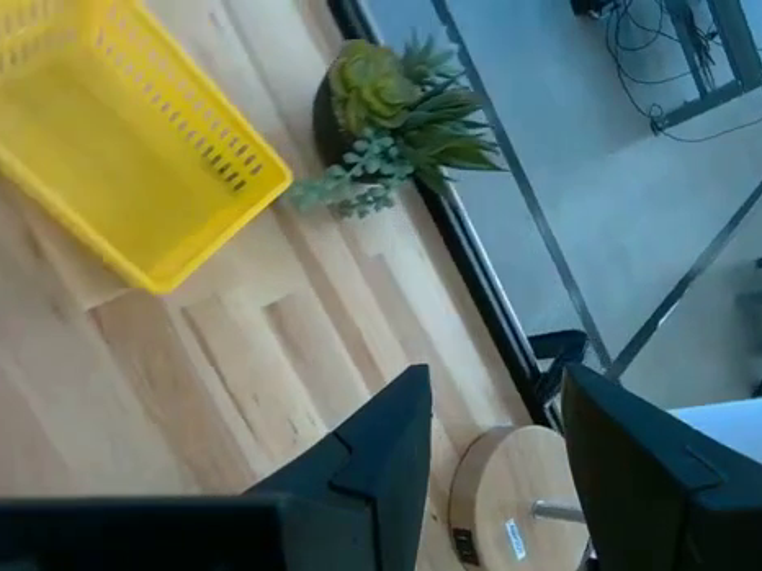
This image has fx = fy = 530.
<question>To get the yellow basket seen at <62, 82> centred in the shot as soon as possible, should the camera turn left or right?</question>
<answer>Left.</answer>
<question>Within the frame, could more equal-width items be lined up side by side to the left of the yellow basket seen at <62, 82> than to its right?</question>
<answer>No.</answer>
